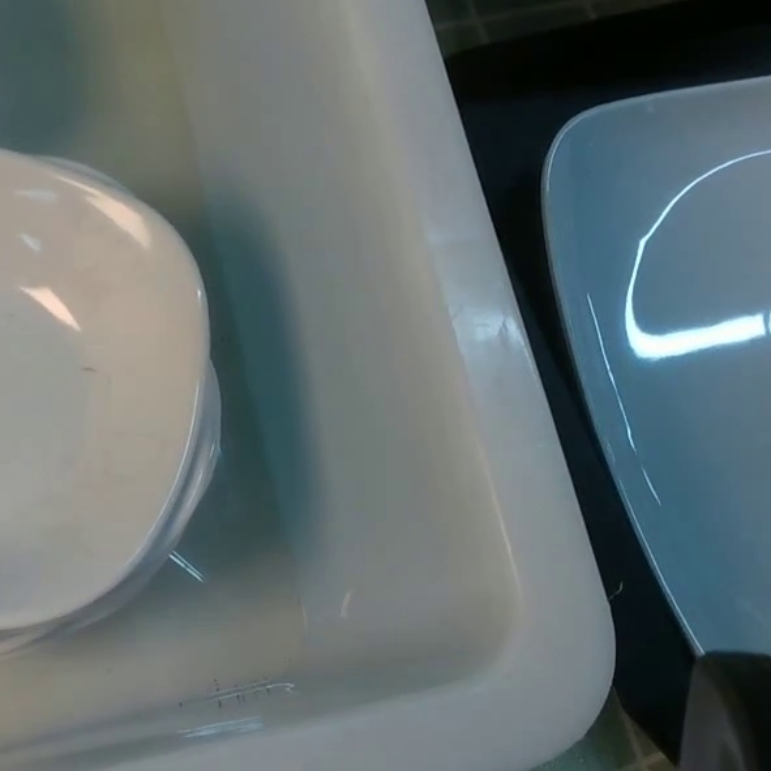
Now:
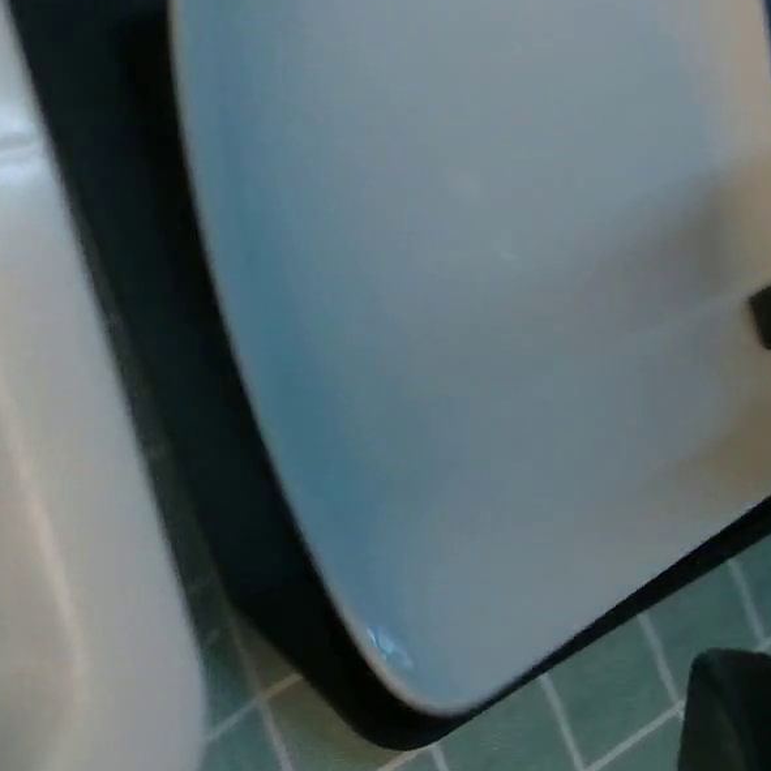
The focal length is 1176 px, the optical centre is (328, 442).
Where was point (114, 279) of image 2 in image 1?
hidden
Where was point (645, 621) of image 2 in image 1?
out of view
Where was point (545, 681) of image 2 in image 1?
out of view
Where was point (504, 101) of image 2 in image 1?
out of view
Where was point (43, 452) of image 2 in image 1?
[489, 453]
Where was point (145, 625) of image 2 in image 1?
[562, 584]
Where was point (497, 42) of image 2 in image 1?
out of view
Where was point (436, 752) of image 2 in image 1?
out of view
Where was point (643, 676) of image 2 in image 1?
out of view
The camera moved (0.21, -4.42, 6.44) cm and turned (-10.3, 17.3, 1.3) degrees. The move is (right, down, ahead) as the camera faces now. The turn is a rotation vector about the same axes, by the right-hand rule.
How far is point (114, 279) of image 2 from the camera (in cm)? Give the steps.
Same point in image 1: hidden, so can't triangulate
Estimated depth: about 32.3 cm
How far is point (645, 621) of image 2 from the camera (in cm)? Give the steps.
Same point in image 1: out of view, so can't triangulate
Estimated depth: about 41.8 cm
